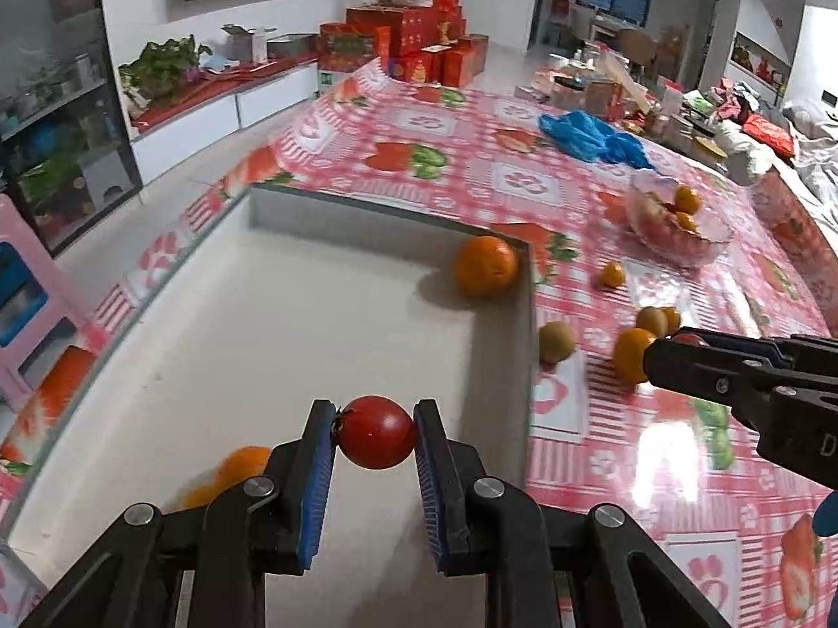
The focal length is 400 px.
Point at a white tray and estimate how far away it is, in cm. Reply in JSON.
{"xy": [304, 297], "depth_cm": 25.5}
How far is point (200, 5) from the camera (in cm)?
130.4
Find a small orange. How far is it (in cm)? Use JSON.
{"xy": [687, 201], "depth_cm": 31.3}
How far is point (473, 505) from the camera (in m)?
0.076
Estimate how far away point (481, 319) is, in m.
0.249
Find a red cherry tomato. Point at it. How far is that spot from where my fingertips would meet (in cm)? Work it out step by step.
Where the fingertips would meet: at (374, 413), depth ≈ 13.1 cm
Red cherry tomato: at (376, 428), depth ≈ 10.8 cm
Ahead = object depth − fingertip depth = 10.8 − 13.1 = -2.3 cm
Right of the fingertips ≈ 0.1 cm
Down from the fingertips ≈ -0.2 cm
Distance = √(ahead² + right² + down²) = √((-2.3)² + 0.1² + (-0.2)²) = 2.3 cm
